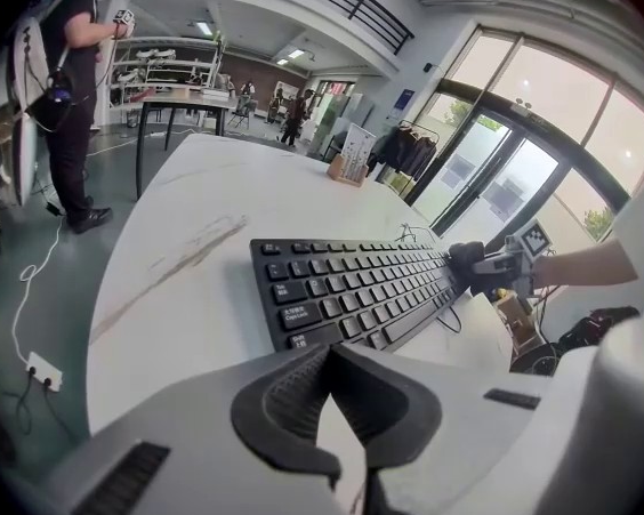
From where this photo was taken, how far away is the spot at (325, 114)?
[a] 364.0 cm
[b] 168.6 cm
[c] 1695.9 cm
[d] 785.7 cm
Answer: a
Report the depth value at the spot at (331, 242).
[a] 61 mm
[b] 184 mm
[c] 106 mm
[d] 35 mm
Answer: b
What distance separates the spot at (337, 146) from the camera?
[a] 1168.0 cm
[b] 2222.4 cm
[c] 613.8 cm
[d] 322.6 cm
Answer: d
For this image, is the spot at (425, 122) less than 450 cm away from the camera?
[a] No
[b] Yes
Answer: b
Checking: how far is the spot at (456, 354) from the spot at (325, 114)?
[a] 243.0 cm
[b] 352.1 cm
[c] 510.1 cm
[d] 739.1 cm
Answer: c
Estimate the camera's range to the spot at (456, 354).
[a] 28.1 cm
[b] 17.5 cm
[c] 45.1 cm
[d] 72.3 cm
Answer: b
